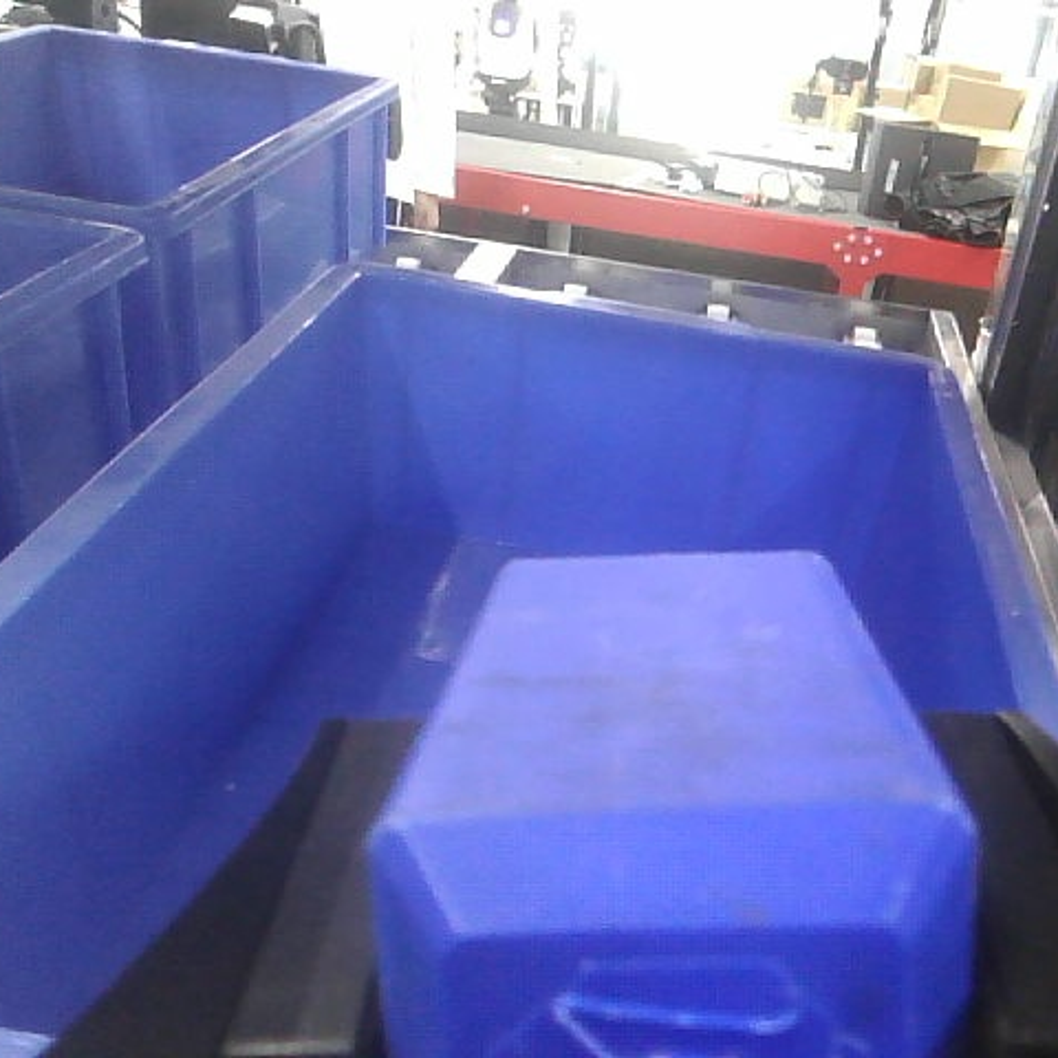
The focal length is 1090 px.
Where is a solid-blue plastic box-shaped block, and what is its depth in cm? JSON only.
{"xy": [675, 827], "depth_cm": 7.1}
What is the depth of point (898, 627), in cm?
56.5
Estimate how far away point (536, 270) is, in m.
1.085
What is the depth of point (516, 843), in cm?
7.0
